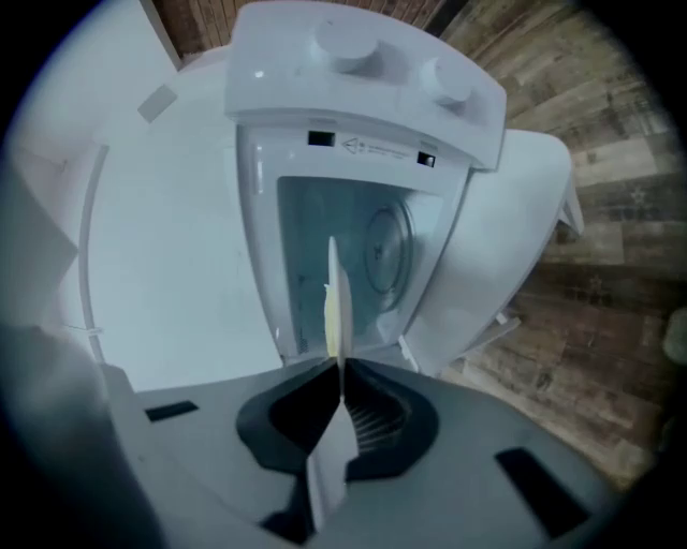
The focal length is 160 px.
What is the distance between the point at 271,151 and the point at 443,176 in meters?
0.169

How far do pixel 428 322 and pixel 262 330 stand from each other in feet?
1.968

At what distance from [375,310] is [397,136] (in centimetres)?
31.2

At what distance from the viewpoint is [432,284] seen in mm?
235

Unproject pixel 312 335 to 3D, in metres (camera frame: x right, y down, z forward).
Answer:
(-0.062, 0.121, 0.308)

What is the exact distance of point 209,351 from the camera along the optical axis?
54.1 cm

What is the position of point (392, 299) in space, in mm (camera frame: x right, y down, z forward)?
(89, 47, 292)

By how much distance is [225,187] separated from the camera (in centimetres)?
52.6

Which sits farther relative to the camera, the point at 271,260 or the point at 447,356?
the point at 447,356

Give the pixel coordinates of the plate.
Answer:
(335, 306)

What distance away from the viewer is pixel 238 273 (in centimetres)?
56.3

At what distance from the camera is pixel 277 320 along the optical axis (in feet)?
0.719

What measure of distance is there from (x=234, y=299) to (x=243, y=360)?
0.267 metres

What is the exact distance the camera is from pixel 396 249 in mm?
271

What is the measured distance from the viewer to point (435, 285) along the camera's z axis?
0.749ft

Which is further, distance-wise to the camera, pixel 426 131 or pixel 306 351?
pixel 306 351

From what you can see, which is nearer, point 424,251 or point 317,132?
point 317,132

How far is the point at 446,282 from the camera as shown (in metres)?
0.208
